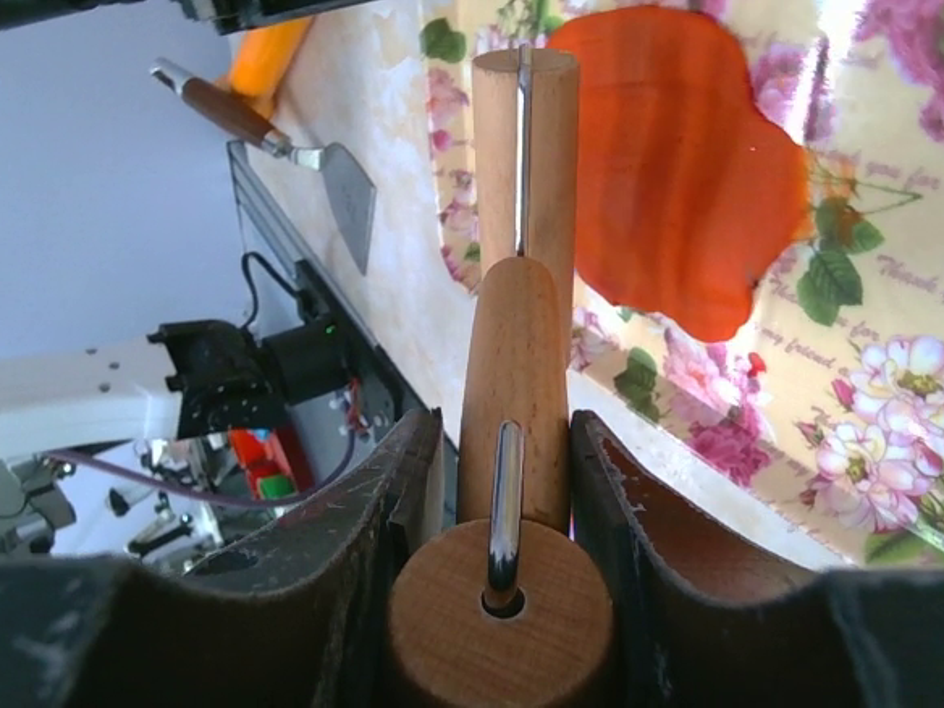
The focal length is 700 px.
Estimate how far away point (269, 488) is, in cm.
100.0
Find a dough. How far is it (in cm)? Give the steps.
Location: (671, 175)
Opposite edges: (664, 7), (708, 343)
Span in the image = √((708 - 664)² + (343 - 7)²) = 339 px
Physical span ≈ 10.7 cm
Distance from the camera = focal length × physical span / span in the image = 700 × 10.7 / 339 = 22.1 cm
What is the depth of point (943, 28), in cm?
14.9
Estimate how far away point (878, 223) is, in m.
0.17
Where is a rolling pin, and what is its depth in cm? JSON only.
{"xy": [522, 144], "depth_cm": 17.8}
